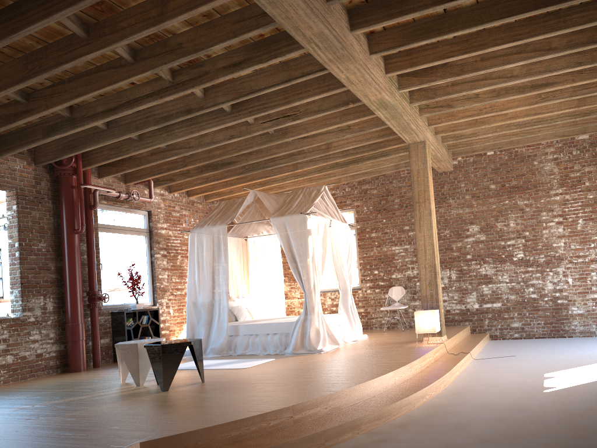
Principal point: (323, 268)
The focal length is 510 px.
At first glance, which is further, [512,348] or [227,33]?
[512,348]

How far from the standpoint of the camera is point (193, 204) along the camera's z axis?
36.0 ft

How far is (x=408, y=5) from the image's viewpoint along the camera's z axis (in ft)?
15.6

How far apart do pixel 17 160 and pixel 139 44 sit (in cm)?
338

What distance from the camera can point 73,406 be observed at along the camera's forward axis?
4882mm

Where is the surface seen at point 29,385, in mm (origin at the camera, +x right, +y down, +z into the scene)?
(-3756, 1498, 6566)

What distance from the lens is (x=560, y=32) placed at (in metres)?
5.34

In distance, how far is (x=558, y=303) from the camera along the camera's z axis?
961 cm

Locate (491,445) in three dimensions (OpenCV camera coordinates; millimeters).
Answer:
(1219, 1283, 3722)

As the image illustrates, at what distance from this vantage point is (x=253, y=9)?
4.74 meters

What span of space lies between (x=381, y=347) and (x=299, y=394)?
10.8ft

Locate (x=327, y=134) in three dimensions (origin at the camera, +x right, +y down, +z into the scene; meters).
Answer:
(0.04, -2.15, 8.27)

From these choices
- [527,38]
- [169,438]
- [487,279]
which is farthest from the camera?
[487,279]

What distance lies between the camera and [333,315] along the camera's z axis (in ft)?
28.8

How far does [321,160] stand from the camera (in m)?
9.59

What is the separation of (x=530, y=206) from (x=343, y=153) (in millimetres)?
3739

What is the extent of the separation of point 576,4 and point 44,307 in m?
7.75

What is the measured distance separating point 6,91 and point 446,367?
579 centimetres

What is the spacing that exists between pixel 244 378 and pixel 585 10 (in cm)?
526

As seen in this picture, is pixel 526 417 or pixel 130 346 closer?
pixel 526 417

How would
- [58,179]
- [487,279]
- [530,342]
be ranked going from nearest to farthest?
[58,179], [530,342], [487,279]

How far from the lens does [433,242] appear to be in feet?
26.0

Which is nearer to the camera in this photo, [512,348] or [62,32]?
[62,32]
